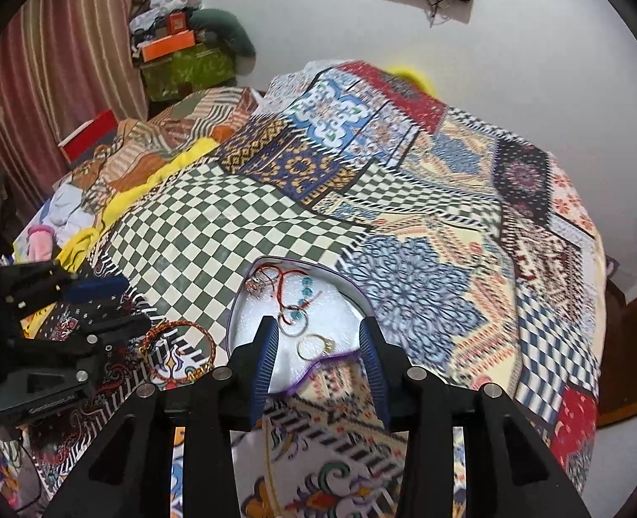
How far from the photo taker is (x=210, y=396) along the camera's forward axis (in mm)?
65

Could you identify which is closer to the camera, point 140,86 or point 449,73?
point 449,73

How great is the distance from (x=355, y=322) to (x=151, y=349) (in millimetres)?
169

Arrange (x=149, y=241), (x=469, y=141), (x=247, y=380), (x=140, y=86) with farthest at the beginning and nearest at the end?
1. (x=140, y=86)
2. (x=469, y=141)
3. (x=149, y=241)
4. (x=247, y=380)

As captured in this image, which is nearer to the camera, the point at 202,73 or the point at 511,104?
the point at 511,104

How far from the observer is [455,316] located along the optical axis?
186 mm

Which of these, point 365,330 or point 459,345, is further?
point 459,345

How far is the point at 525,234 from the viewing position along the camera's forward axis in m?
0.279

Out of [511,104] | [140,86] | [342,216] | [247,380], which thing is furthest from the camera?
[140,86]

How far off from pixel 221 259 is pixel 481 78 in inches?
49.73

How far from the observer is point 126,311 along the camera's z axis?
0.625 feet

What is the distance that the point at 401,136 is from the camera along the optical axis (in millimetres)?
416

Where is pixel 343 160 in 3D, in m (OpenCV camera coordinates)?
(0.037, -0.147, 0.367)

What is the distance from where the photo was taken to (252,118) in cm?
43.5

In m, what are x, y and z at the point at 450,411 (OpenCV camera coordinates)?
(0.037, 0.043, 0.057)

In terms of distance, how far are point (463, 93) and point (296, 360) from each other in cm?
129.2

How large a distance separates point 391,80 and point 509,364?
604 millimetres

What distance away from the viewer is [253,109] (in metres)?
0.754

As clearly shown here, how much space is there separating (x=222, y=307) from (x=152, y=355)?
7.7 centimetres

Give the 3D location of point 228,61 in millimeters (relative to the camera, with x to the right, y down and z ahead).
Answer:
(-539, -1197, 1165)

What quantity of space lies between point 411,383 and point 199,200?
0.267 m

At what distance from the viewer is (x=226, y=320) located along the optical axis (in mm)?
199

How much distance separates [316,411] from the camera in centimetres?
15.0
